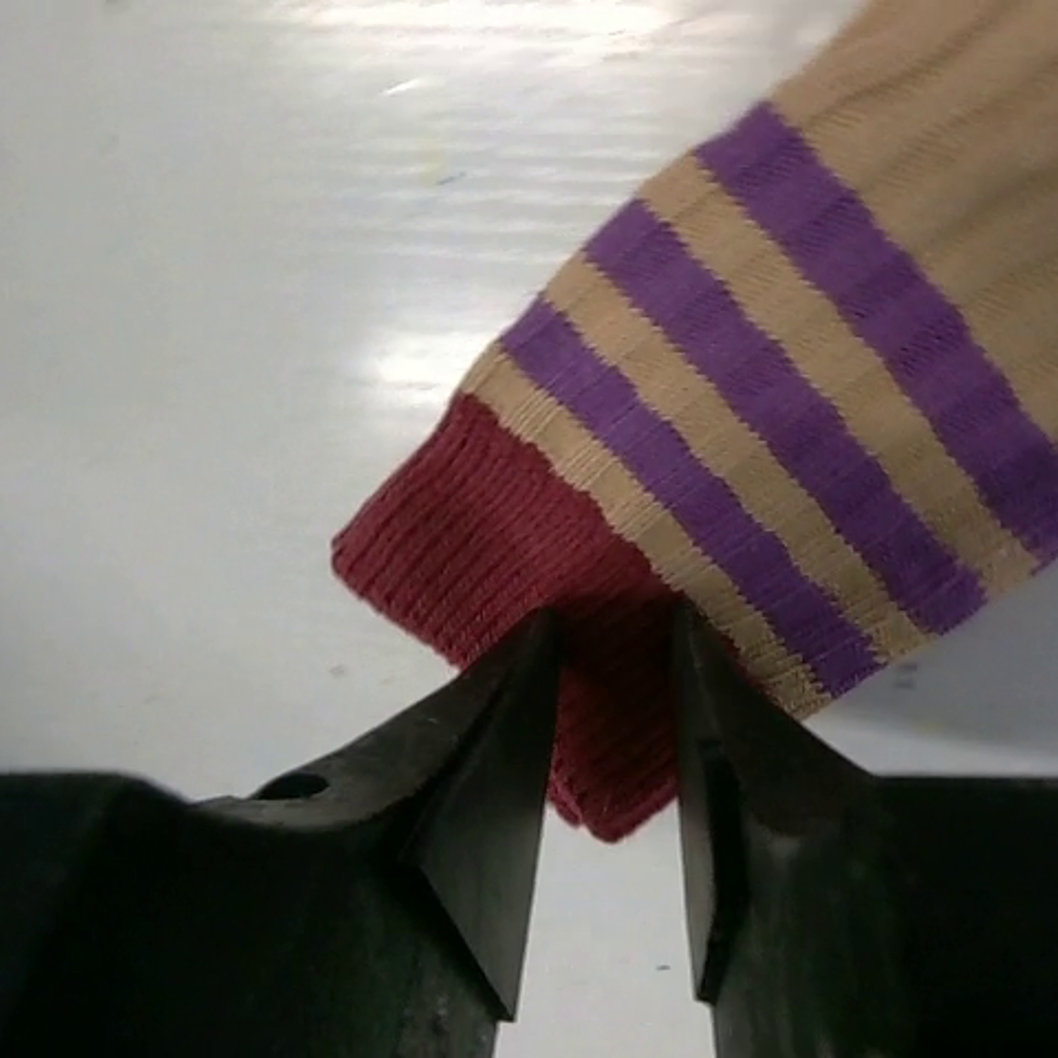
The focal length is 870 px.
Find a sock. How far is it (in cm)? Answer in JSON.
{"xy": [1001, 270], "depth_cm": 11.0}
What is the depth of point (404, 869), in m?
0.06
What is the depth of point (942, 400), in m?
0.12
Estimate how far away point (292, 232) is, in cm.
14.6
